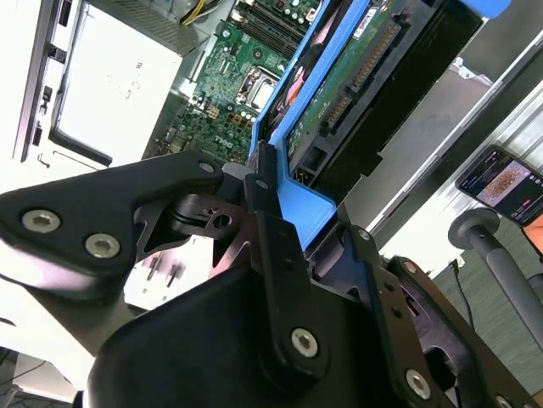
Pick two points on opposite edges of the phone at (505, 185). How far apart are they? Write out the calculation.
True size ~ 8.0 cm
Endpoints: (492, 208), (521, 161)
Size in the image = sqrt((521 - 492)**2 + (208 - 161)**2) = 55 px
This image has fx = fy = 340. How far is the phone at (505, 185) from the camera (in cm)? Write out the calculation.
Depth = focal length * true size / size in the image = 340 * 8.0 / 55 = 49.5 cm
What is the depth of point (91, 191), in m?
0.08
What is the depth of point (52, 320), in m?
0.06
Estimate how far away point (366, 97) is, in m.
0.12
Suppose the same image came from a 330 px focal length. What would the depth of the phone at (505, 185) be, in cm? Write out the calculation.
Depth = focal length * true size / size in the image = 330 * 8.0 / 55 = 48.0 cm
